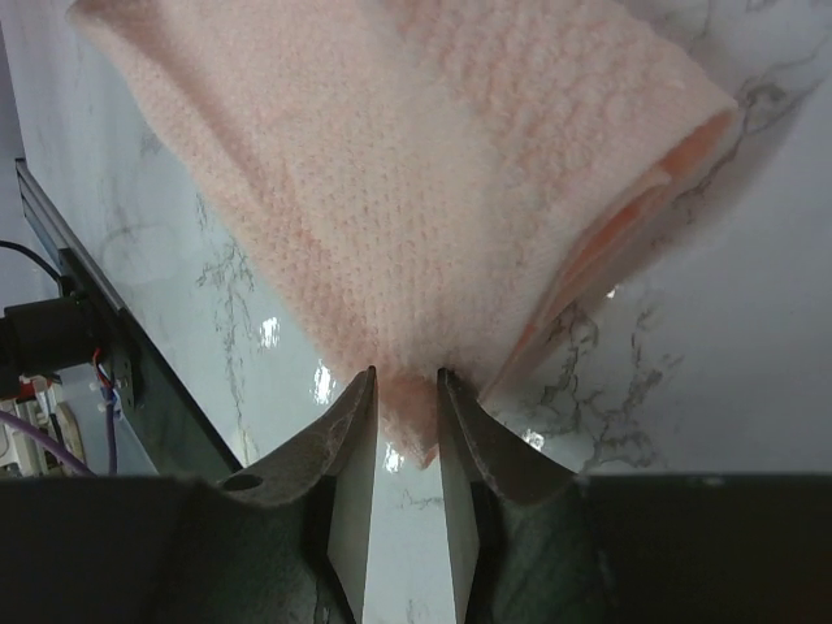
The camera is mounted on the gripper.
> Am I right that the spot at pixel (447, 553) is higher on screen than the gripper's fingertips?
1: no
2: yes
1: no
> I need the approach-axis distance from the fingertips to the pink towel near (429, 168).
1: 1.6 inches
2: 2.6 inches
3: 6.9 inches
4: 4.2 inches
1: 1.6 inches
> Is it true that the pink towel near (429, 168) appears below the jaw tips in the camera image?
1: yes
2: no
2: no
